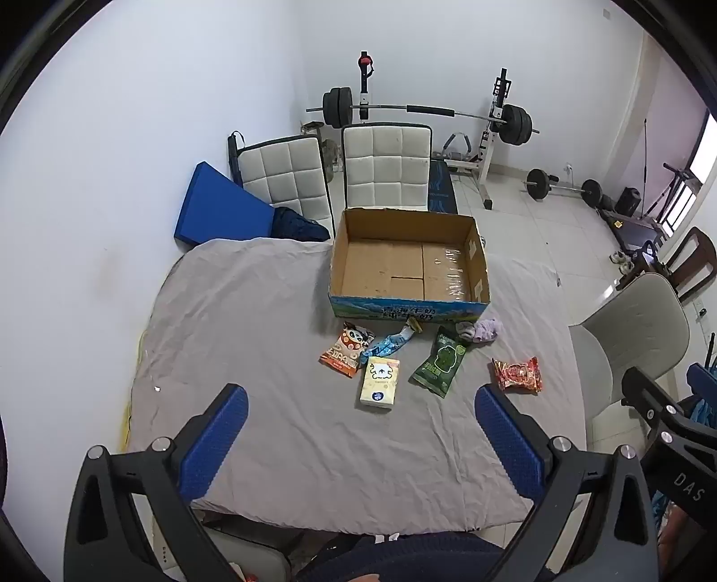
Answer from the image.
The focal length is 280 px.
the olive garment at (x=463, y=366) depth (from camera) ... not in view
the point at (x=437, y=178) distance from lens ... 59.1 inches
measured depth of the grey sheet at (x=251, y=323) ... 19.8 inches
